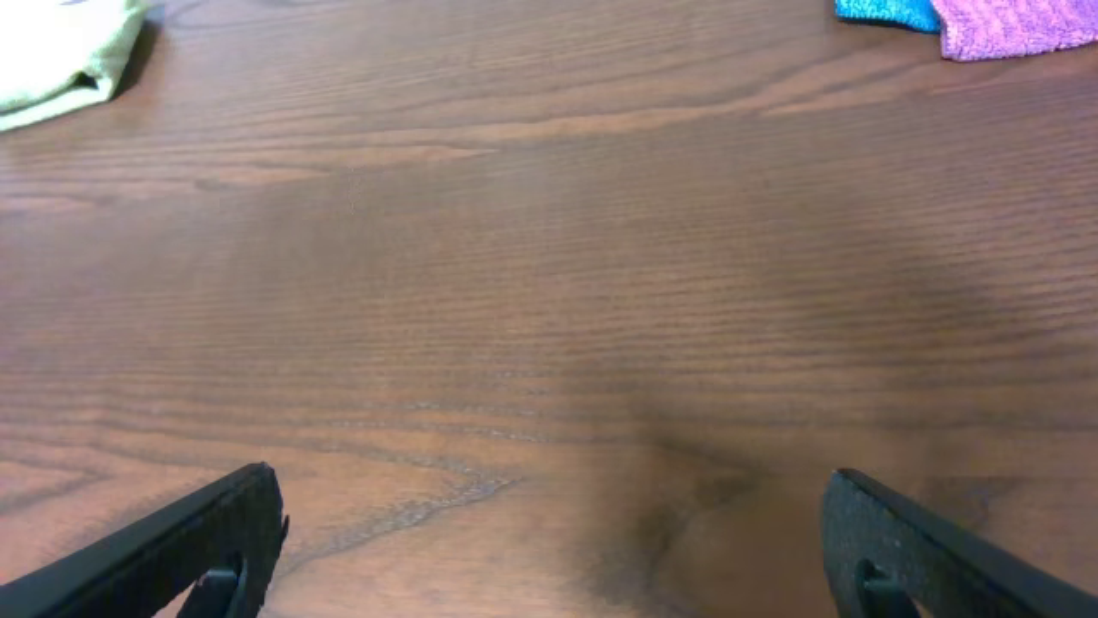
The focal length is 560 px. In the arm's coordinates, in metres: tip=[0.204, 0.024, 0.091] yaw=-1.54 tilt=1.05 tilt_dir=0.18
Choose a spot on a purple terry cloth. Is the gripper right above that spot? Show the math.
Purple terry cloth: at (992, 28)
Where the gripper would land: (622, 593)
Gap right in the picture ≈ 0.194 m
Gap up in the picture ≈ 0.235 m
Picture right, in the arm's axes = (cos(yaw), sin(yaw)) = (cos(-1.54), sin(-1.54)) = (0.031, -1.000)
Picture up, in the arm's axes = (-sin(yaw), cos(yaw)) = (1.000, 0.031)
Move = gap right · picture right + gap up · picture up = 0.194 · (0.031, -1.000) + 0.235 · (1.000, 0.031) = (0.241, -0.187) m
New position = tip + move = (0.204, 0.024) + (0.241, -0.187) = (0.445, -0.163) m
Distance to move = √(0.241² + (-0.187)²) = 0.305 m
Lined up (within 0.02 m)? 0.305 ≥ 0.02, so no
